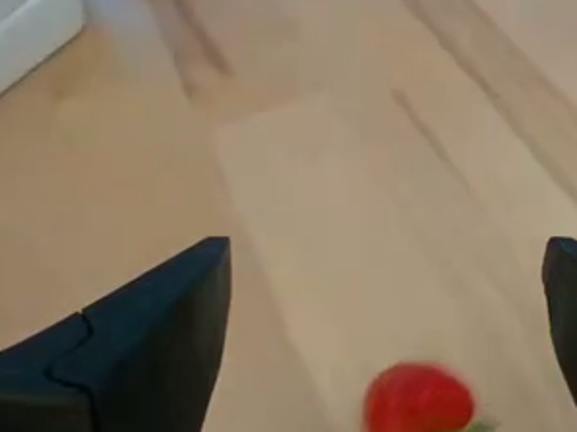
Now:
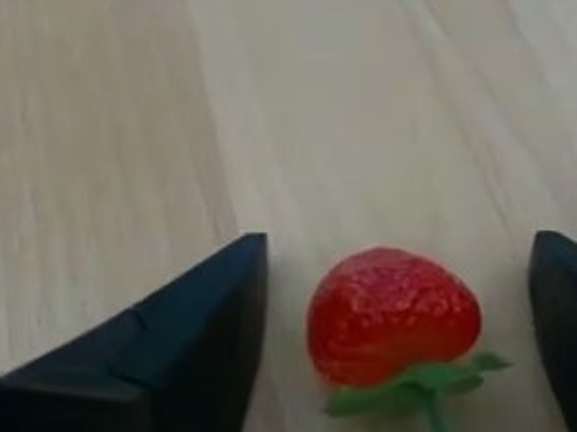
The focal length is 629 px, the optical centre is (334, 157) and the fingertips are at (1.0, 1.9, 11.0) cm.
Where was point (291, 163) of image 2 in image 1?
[327, 304]
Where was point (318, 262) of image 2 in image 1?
[359, 376]
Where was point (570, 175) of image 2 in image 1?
[520, 284]
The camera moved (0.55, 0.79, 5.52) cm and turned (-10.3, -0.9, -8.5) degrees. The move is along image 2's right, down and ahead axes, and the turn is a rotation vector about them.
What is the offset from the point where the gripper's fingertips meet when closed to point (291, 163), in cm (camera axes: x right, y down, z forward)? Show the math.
In image 1: (327, 304)
Lens distortion: small
With the camera's turn undone = (327, 304) rotated by (10.3, 0.9, 8.5) degrees = (324, 187)
Shift in x = 324 - 291 = 33 px
Pixels from centre = 324 - 334 = -10 px
Depth = (focal length * move right - pixels from centre * move ahead) / shift = (629 * 0.55 - (-10) * 5.52) / 33 = (345.95 - (-55.2)) / 33 = 401.15 / 33 = 12.2 cm
Right of the camera = (x - centre x) * depth / focal length = (291 - 334) * 12.2 / 629 = -0.8 cm
Down from the camera = (y - centre y) * depth / focal length = (163 - 157) * 12.2 / 629 = 0.1 cm
Offset = (right, down, depth) - fingertips = (-0.8, 0.1, 12.2) - (1.0, 1.9, 11.0) = (-1.8, -1.8, 1.2) cm
Would the fingertips close on that exact spot? no
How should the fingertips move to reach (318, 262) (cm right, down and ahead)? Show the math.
In image 1: (359, 376)
Lens distortion: small
With the camera's turn undone = (359, 376) rotated by (10.3, 0.9, 8.5) degrees = (344, 258)
Shift in x = 344 - 318 = 26 px
Pixels from centre = 344 - 334 = 10 px
Depth = (focal length * move right - pixels from centre * move ahead) / shift = (629 * 0.55 - 10 * 5.52) / 26 = (345.95 - 55.2) / 26 = 290.75 / 26 = 11.2 cm
Right of the camera = (x - centre x) * depth / focal length = (318 - 334) * 11.2 / 629 = -0.3 cm
Down from the camera = (y - centre y) * depth / focal length = (262 - 157) * 11.2 / 629 = 1.9 cm
Offset = (right, down, depth) - fingertips = (-0.3, 1.9, 11.2) - (1.0, 1.9, 11.0) = (-1.3, 0.0, 0.2) cm
Would the fingertips close on that exact spot? yes
